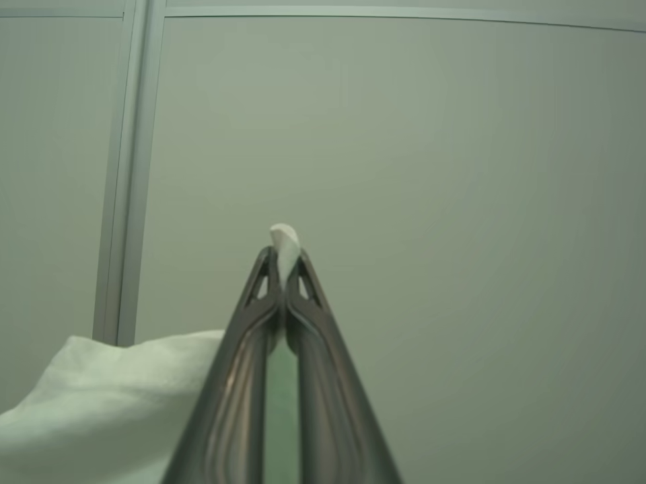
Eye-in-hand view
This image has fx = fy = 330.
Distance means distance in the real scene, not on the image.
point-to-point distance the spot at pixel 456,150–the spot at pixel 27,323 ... 755 mm
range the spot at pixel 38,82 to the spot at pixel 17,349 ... 467 mm
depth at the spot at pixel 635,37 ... 575 mm
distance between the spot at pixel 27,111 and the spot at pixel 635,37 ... 1063 mm
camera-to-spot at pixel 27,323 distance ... 481 mm
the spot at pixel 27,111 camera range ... 515 mm
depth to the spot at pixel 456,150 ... 553 mm
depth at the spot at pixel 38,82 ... 520 mm
